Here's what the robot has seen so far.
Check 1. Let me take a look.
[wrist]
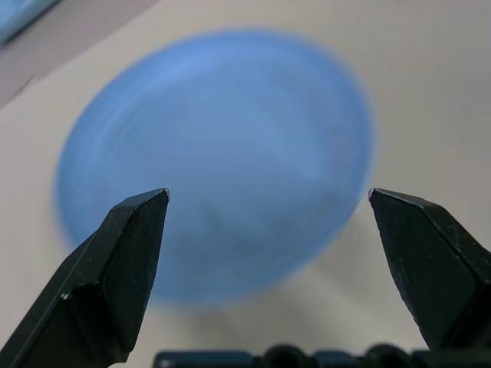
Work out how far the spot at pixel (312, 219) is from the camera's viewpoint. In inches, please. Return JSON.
{"value_in": 6.1}
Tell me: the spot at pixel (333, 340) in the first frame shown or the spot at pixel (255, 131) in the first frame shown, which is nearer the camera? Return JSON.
{"value": "spot at pixel (333, 340) in the first frame shown"}
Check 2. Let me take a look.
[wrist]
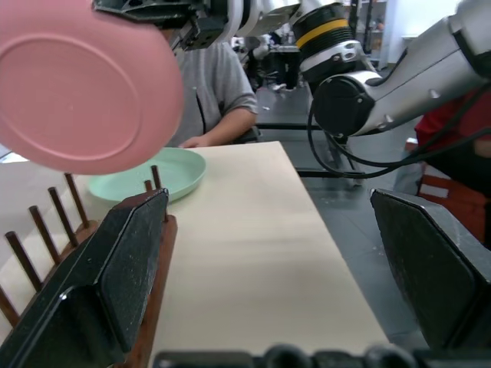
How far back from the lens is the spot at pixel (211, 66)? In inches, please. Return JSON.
{"value_in": 36.6}
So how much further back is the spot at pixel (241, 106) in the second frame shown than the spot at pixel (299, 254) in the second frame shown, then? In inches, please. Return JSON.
{"value_in": 23.5}
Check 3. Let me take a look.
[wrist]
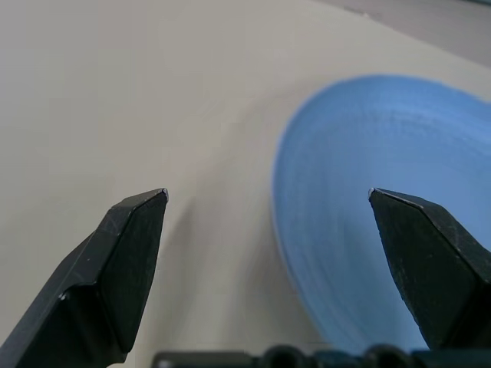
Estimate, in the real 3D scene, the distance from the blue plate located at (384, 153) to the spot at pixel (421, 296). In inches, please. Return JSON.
{"value_in": 5.0}
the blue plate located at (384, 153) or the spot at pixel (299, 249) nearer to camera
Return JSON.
{"value": "spot at pixel (299, 249)"}
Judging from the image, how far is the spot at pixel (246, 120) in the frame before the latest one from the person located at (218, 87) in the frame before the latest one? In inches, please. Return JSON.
{"value_in": 5.3}
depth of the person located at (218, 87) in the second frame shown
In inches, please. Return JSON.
{"value_in": 37.2}
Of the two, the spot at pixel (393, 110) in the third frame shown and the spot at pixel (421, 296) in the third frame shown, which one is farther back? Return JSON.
{"value": "spot at pixel (393, 110) in the third frame shown"}
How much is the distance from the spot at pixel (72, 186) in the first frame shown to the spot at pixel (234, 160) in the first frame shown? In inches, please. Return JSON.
{"value_in": 4.2}
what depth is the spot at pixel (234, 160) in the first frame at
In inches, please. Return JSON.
{"value_in": 7.6}
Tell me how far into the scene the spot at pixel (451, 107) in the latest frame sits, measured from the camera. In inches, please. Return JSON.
{"value_in": 8.0}
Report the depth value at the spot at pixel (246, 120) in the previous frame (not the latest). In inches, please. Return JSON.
{"value_in": 37.1}
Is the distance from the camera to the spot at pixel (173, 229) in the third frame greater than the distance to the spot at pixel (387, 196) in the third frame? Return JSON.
{"value": true}
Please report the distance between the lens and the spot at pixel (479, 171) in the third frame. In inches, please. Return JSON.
{"value_in": 7.7}
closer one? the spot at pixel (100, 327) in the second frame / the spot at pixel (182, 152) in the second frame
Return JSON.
{"value": "spot at pixel (100, 327) in the second frame"}
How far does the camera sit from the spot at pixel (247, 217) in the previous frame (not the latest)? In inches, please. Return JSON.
{"value_in": 16.6}
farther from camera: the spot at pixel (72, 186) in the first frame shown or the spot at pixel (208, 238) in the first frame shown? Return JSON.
{"value": "spot at pixel (72, 186) in the first frame shown"}
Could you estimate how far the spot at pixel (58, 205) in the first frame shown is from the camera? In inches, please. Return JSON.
{"value_in": 7.9}
